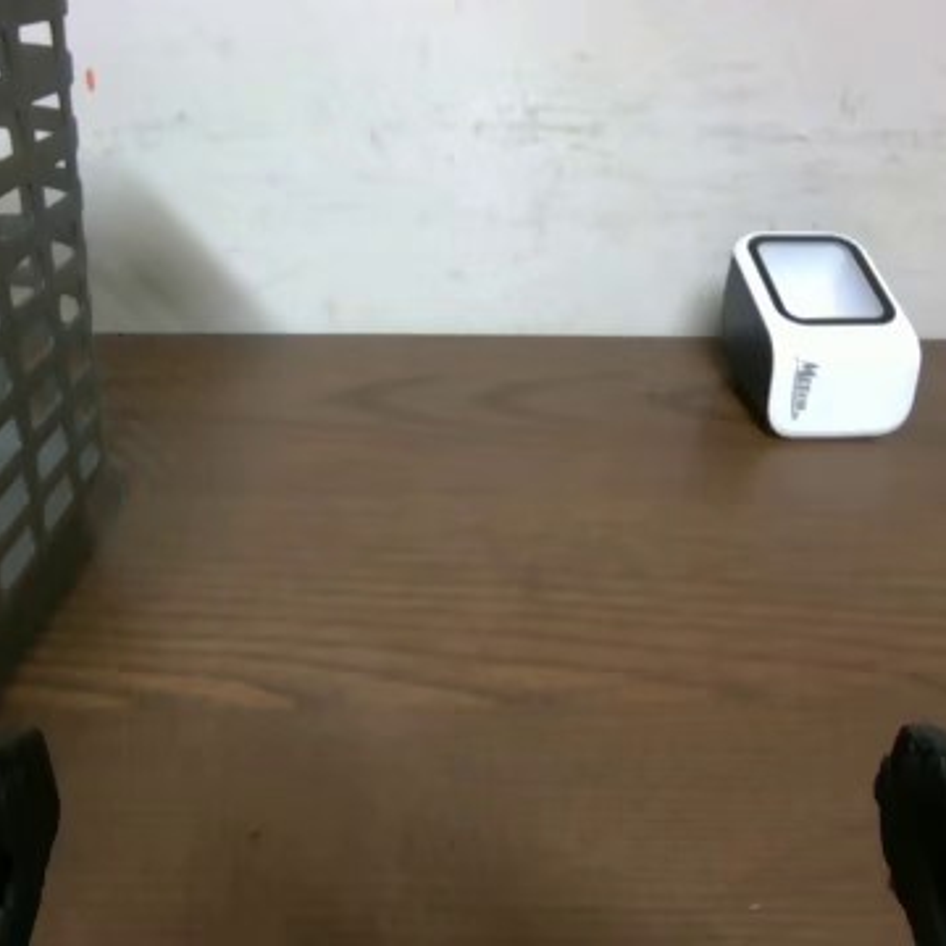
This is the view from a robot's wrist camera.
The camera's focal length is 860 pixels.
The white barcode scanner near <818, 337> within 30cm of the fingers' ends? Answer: Nope
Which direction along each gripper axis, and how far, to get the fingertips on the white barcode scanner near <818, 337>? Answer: 19.8cm to the right, then 6.8cm down, then 38.7cm forward
